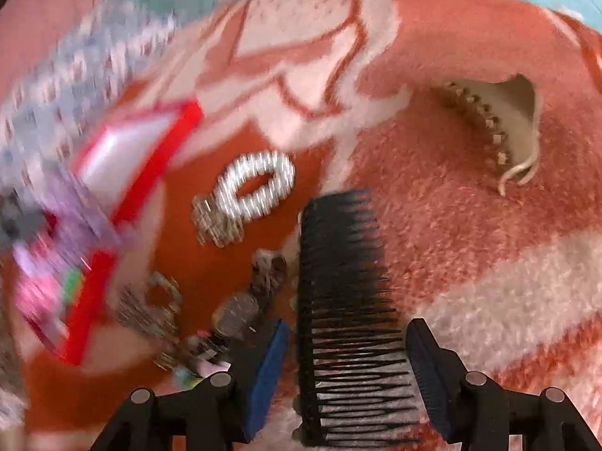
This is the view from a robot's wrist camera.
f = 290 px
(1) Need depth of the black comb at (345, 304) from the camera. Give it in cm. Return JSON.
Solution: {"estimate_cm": 12.6}
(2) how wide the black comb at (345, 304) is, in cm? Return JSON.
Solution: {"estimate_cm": 4.6}
